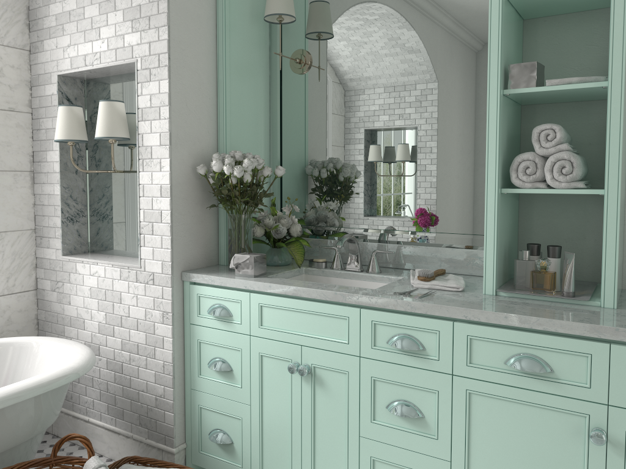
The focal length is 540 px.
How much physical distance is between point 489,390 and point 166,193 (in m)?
1.78

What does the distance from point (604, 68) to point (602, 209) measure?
629mm

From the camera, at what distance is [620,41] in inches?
79.0

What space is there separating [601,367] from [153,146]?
2249 mm

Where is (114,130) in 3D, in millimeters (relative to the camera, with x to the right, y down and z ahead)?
(-1050, -431, 2866)

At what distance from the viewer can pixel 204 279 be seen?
9.11ft

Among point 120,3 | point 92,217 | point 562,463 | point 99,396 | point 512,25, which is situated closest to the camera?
point 562,463

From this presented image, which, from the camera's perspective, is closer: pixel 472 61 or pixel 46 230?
pixel 472 61

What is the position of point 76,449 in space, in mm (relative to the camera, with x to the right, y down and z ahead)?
(-1427, 1436, 3272)

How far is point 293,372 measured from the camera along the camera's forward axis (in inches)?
96.9

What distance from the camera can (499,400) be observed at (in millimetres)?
2032

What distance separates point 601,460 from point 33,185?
332cm

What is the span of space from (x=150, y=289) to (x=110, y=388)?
0.71 meters

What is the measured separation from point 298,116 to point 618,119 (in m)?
1.78

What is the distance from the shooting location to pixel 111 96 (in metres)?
3.26

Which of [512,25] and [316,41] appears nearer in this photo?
[512,25]

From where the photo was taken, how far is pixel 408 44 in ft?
9.50

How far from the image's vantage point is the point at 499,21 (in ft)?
7.31

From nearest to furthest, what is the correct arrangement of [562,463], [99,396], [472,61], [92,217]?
[562,463] → [472,61] → [99,396] → [92,217]

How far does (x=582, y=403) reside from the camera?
1.87m

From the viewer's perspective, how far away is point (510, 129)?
2427mm

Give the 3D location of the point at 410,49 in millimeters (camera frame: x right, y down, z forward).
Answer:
(520, -868, 2890)

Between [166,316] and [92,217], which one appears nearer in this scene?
[166,316]
